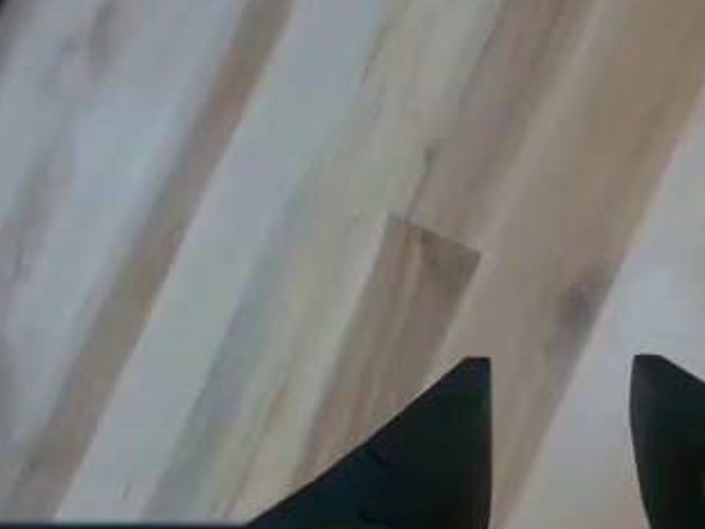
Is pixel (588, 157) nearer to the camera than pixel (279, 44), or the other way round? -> Pixel (588, 157).
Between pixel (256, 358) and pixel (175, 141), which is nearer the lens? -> Pixel (256, 358).
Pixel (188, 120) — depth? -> 332 mm.
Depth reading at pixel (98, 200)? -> 357 mm.
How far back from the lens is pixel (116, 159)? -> 356 mm.
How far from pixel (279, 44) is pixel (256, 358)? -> 128 mm.
